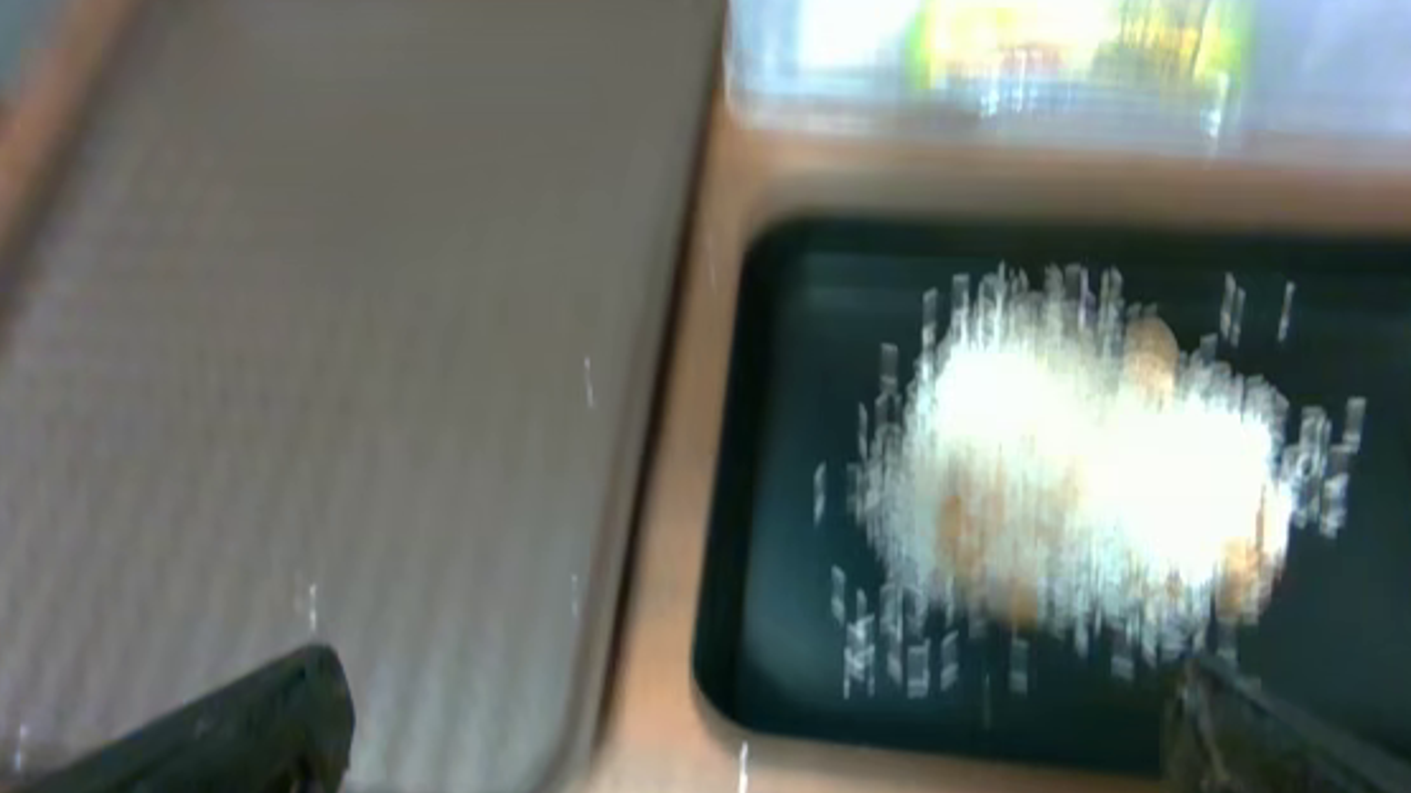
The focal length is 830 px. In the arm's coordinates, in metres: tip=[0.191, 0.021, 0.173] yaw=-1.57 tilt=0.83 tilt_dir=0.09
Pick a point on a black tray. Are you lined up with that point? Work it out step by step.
Black tray: pixel (1409, 616)
Going straight down, the gripper lands at: (801, 750)
Error right in the picture ≈ 0.196 m
Error up in the picture ≈ 0.039 m
Picture right, in the arm's axes = (cos(yaw), sin(yaw)) = (cos(-1.57), sin(-1.57)) = (0.001, -1.000)
Picture up, in the arm's axes = (-sin(yaw), cos(yaw)) = (1.000, 0.001)
Move = error right × picture right + error up × picture up = 0.196 × (0.001, -1.000) + 0.039 × (1.000, 0.001) = (0.039, -0.196) m
Target = tip + move = (0.191, 0.021) + (0.039, -0.196) = (0.230, -0.175) m
Length of the move = √(0.039² + (-0.196)²) = 0.200 m
Lined up (within 0.02 m)? 0.200 ≥ 0.02, so no
